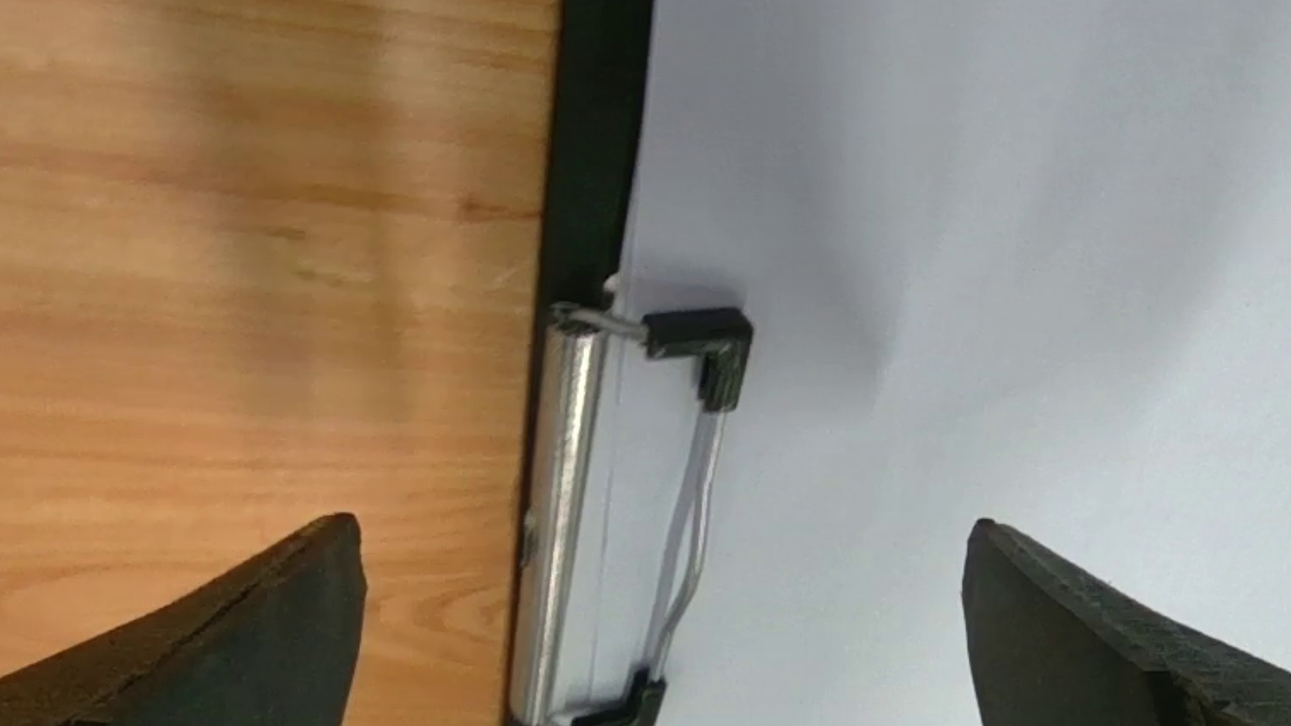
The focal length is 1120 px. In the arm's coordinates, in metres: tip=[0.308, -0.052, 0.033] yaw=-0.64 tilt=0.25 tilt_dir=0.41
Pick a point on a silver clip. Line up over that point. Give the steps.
Silver clip: at (562, 528)
Spot straight below the gripper: (642, 419)
Error right in the picture ≈ -0.013 m
Error up in the picture ≈ -0.022 m
Picture right, in the arm's axes = (cos(yaw), sin(yaw)) = (cos(-0.64), sin(-0.64)) = (0.802, -0.597)
Picture up, in the arm's axes = (-sin(yaw), cos(yaw)) = (0.597, 0.802)
Move = error right × picture right + error up × picture up = -0.013 × (0.802, -0.597) + (-0.022) × (0.597, 0.802) = (-0.024, -0.010) m
New position = tip + move = (0.308, -0.052) + (-0.024, -0.010) = (0.284, -0.062) m
Length of the move = √((-0.024)² + (-0.010)²) = 0.026 m
Lined up already (within 0.02 m)? 0.026 ≥ 0.02, so no
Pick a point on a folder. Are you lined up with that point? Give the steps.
Folder: at (601, 91)
Spot straight below the gripper: (642, 419)
Error right in the picture ≈ -0.005 m
Error up in the picture ≈ 0.052 m
Picture right, in the arm's axes = (cos(yaw), sin(yaw)) = (cos(-0.64), sin(-0.64)) = (0.802, -0.597)
Picture up, in the arm's axes = (-sin(yaw), cos(yaw)) = (0.597, 0.802)
Move = error right × picture right + error up × picture up = -0.005 × (0.802, -0.597) + 0.052 × (0.597, 0.802) = (0.027, 0.045) m
New position = tip + move = (0.308, -0.052) + (0.027, 0.045) = (0.335, -0.007) m
Length of the move = √(0.027² + 0.045²) = 0.052 m
Lined up (within 0.02 m)? 0.052 ≥ 0.02, so no
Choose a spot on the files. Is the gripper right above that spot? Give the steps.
Files: at (1206, 348)
Spot straight below the gripper: (642, 419)
Error right in the picture ≈ 0.089 m
Error up in the picture ≈ 0.008 m
Picture right, in the arm's axes = (cos(yaw), sin(yaw)) = (cos(-0.64), sin(-0.64)) = (0.802, -0.597)
Picture up, in the arm's axes = (-sin(yaw), cos(yaw)) = (0.597, 0.802)
Move = error right × picture right + error up × picture up = 0.089 × (0.802, -0.597) + 0.008 × (0.597, 0.802) = (0.076, -0.047) m
New position = tip + move = (0.308, -0.052) + (0.076, -0.047) = (0.384, -0.099) m
Length of the move = √(0.076² + (-0.047)²) = 0.089 m
Lined up (within 0.02 m)? 0.089 ≥ 0.02, so no
